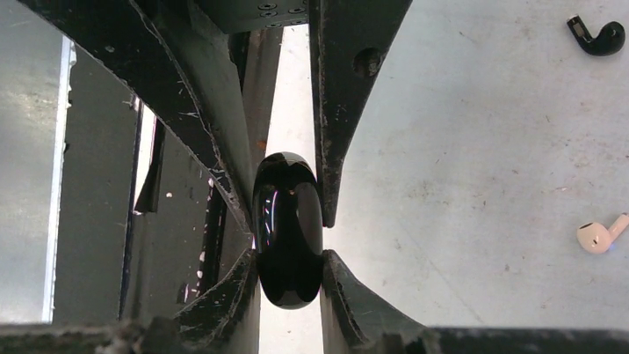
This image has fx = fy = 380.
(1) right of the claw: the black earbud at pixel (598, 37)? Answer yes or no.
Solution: yes
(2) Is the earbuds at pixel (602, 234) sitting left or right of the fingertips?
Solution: Going by the photo, right.
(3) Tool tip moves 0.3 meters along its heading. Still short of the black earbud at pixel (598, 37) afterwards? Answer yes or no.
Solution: no
